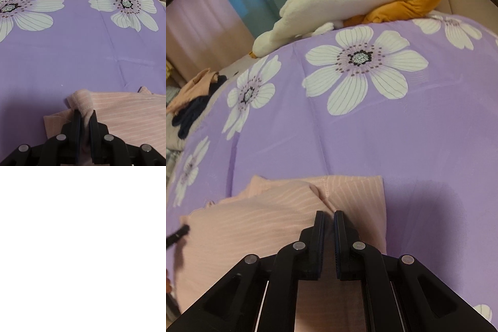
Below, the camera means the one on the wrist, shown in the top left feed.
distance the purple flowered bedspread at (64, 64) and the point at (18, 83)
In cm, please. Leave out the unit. 6.2
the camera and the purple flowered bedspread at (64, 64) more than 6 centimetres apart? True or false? True.
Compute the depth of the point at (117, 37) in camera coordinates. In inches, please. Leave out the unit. 8.6
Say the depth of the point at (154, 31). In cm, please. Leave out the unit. 27.4
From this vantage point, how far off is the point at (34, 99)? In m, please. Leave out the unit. 0.120
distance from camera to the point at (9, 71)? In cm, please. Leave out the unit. 12.6
